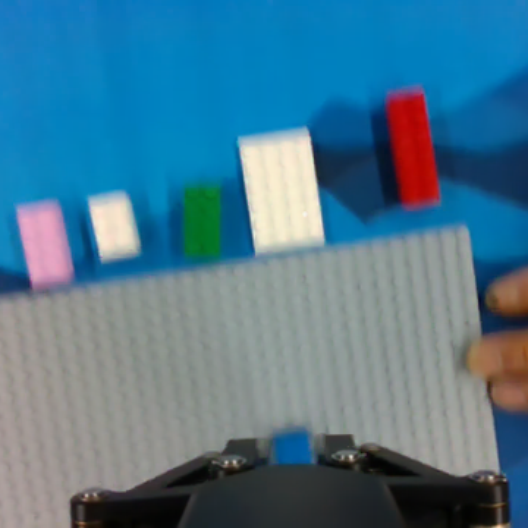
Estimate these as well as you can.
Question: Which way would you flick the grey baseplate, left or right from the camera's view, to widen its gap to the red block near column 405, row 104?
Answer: left

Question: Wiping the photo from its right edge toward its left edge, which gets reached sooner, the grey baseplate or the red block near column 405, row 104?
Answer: the red block

